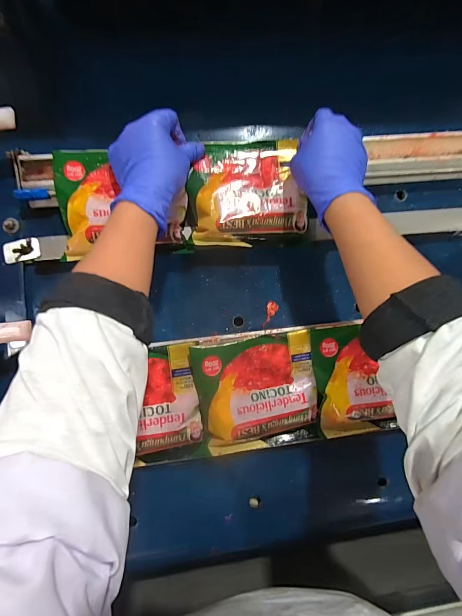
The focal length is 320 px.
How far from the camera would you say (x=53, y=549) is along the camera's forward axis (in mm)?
149

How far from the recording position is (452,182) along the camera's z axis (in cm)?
43.4

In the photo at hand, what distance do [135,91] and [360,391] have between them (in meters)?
0.531

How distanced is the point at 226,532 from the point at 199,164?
445 mm

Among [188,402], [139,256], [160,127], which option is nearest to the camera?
[139,256]

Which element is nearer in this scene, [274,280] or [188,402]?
[188,402]

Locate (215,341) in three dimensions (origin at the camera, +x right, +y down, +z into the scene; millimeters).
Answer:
(-18, 39, 371)

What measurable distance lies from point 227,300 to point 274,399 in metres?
0.132

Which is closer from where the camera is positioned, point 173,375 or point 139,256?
point 139,256

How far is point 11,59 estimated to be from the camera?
0.414 metres

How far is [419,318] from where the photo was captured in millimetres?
233

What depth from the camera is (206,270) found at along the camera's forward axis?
0.408 metres

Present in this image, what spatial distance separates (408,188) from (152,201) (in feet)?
1.129

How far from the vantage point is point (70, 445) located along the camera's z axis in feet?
0.640

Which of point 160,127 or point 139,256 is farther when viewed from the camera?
point 160,127

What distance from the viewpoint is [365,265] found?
11.06 inches

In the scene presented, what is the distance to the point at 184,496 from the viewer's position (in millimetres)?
389

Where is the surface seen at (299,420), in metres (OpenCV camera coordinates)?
(0.080, 0.131, 0.376)

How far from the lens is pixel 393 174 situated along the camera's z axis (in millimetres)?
415

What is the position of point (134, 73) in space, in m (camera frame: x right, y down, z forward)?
(-0.143, -0.347, 0.475)

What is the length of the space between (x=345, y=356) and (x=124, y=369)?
0.265m

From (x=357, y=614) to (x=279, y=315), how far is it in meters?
0.273

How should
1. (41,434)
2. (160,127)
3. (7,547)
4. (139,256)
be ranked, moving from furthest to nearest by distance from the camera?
(160,127), (139,256), (41,434), (7,547)
